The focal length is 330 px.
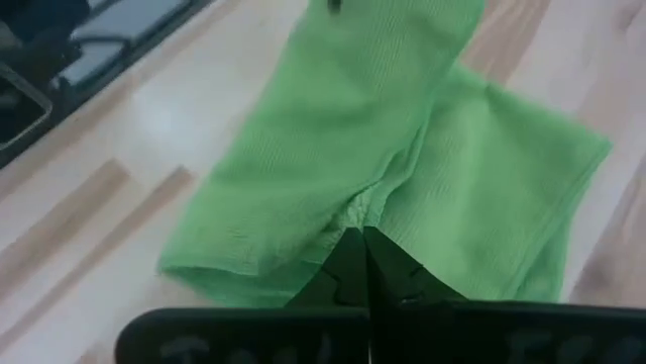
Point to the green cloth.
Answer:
(405, 173)

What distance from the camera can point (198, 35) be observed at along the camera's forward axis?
10.11 inches

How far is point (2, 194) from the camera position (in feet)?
0.695

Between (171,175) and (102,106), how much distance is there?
8.4 centimetres

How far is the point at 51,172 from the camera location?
21.6cm

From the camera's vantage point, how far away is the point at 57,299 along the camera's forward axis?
0.183 meters

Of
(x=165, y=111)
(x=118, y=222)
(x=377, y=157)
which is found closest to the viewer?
(x=377, y=157)

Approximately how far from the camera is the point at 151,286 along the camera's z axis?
18.3cm

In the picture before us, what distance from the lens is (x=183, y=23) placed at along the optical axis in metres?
0.263

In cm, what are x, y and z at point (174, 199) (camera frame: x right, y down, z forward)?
(-9.3, 1.0, 20.3)

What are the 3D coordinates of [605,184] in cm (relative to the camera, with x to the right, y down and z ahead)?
(16.3, 0.0, 18.8)

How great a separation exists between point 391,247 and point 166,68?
0.767ft

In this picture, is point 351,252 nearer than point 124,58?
Yes

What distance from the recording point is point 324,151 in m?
0.169

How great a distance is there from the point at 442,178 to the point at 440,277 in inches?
2.18

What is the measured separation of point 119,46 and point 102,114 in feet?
0.212

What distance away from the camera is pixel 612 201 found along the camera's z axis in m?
0.184

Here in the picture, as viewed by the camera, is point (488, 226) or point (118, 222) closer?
point (488, 226)
